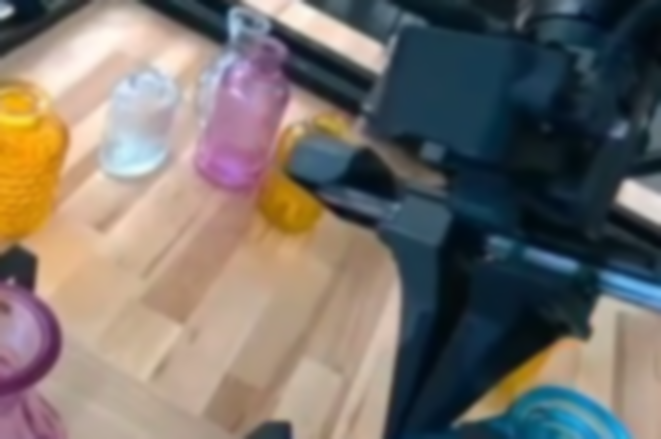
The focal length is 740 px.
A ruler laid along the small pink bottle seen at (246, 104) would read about 131 mm.
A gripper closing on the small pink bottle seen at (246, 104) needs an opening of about 57 mm.
